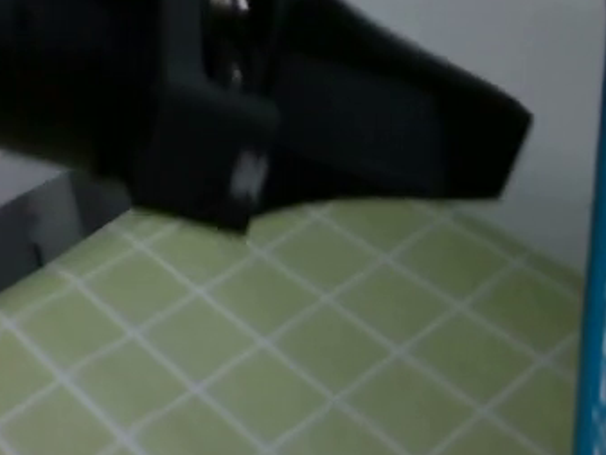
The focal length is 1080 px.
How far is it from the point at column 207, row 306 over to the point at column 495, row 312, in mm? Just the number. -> 134
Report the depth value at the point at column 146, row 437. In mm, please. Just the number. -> 458
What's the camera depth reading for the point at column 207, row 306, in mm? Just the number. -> 514
